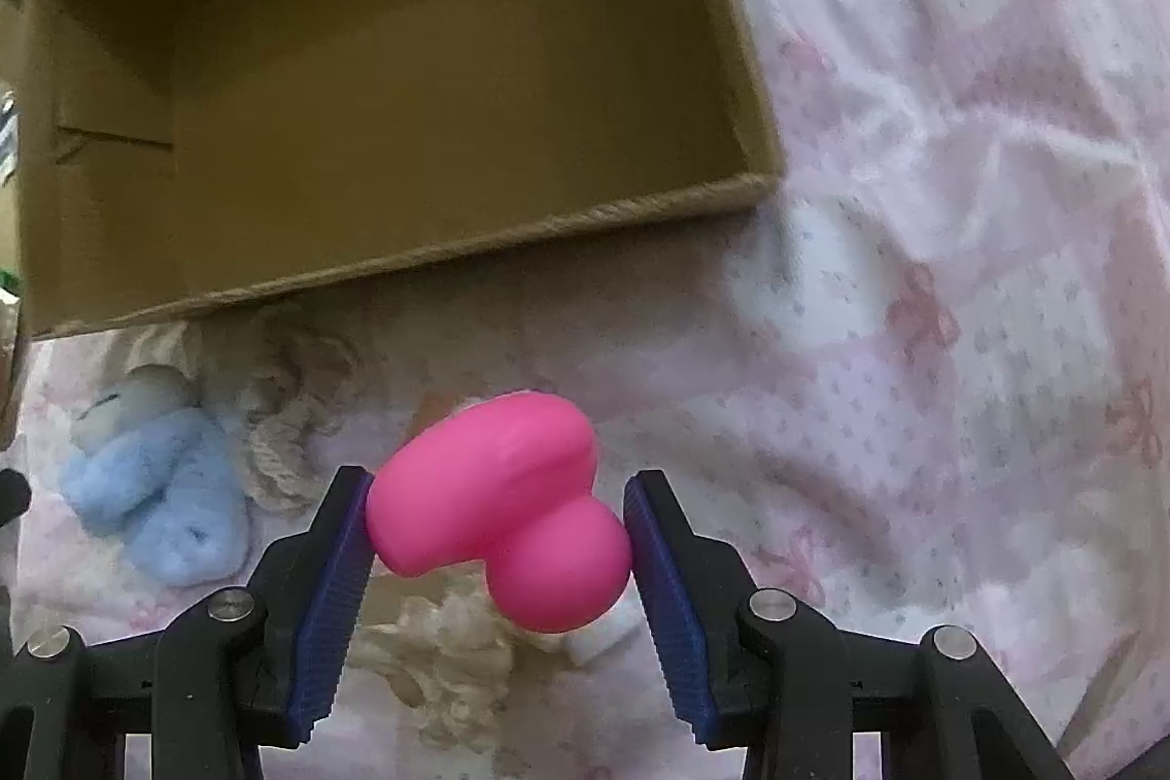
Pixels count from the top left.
If the blue plush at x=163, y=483 were slid straight toward the soft-looking pink rubbery toy, would it move right or left across the image?

right

If you faced the camera, which of your ears, left or right, would be nearer to the blue plush?

right

